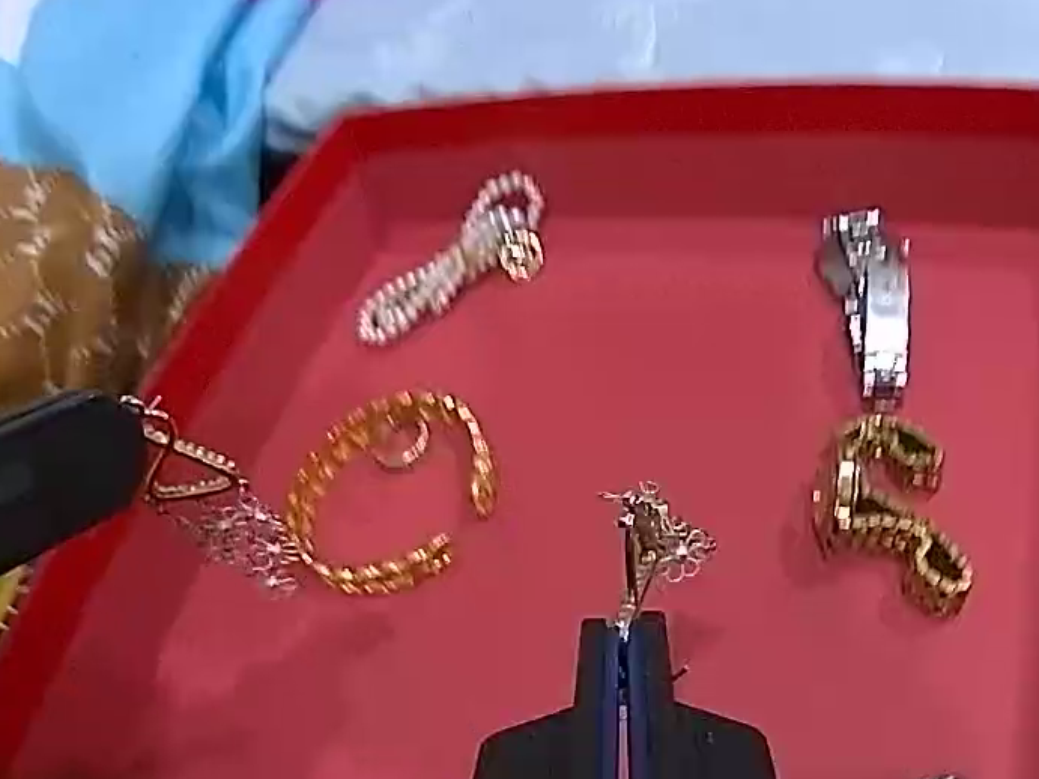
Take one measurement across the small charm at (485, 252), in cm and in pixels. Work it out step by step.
True size ≈ 6.4 cm
Opposite edges: (396, 341), (543, 197)
Size in the image = √((543 − 396)² + (341 − 197)²) = 206 px
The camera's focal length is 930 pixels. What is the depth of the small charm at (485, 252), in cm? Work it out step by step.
Distance from the camera = focal length × true size / size in the image = 930 × 6.4 / 206 = 28.9 cm
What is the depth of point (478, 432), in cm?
23.7
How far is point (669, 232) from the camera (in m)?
0.28
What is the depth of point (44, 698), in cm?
19.0
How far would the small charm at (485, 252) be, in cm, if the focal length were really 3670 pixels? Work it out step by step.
Distance from the camera = focal length × true size / size in the image = 3670 × 6.4 / 206 = 114.0 cm
